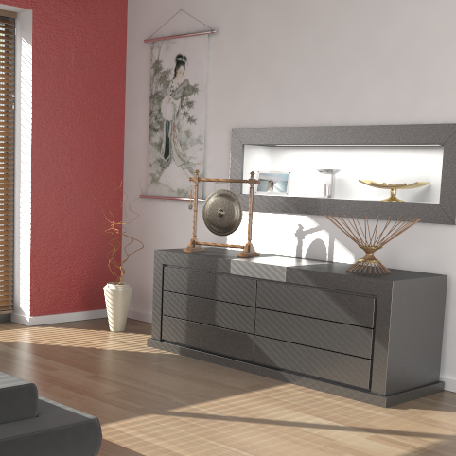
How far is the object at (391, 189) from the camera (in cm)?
468.5
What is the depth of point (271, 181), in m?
5.27
